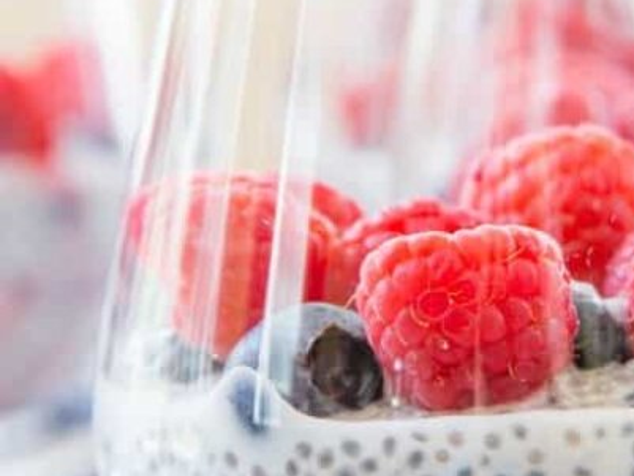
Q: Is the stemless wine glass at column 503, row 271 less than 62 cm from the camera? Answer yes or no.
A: yes
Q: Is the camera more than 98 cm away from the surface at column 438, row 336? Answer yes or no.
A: no
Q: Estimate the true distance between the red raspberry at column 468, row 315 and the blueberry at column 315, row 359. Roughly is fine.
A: 2 cm
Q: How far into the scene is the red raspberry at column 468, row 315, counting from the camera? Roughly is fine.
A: 40 cm
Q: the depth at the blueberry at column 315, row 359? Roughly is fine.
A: 40 cm
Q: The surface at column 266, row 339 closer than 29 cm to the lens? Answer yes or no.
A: no
